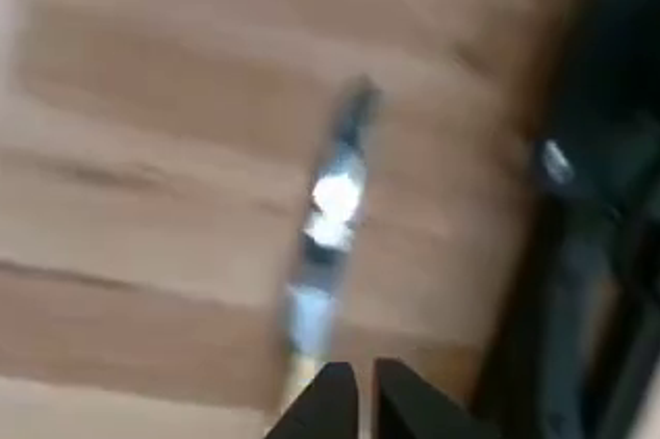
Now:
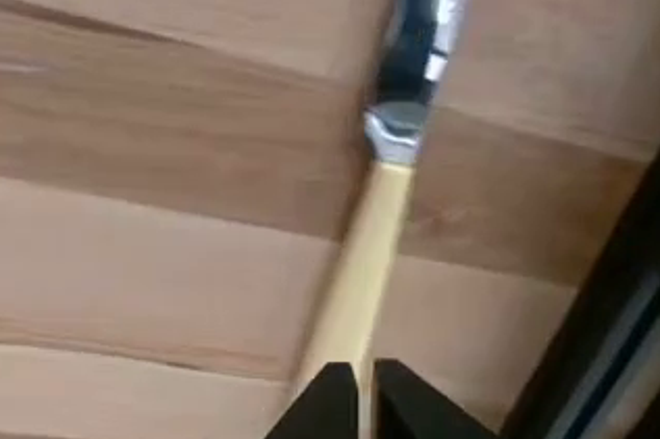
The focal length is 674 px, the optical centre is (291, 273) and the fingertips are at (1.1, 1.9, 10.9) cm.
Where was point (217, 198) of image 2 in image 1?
[185, 388]
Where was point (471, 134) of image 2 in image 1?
[361, 336]
